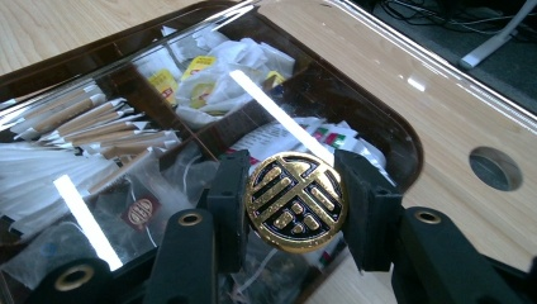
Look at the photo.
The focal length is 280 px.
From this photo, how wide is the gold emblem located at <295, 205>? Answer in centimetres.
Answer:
3.0 cm wide.
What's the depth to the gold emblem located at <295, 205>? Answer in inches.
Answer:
About 3.3 in from the camera.
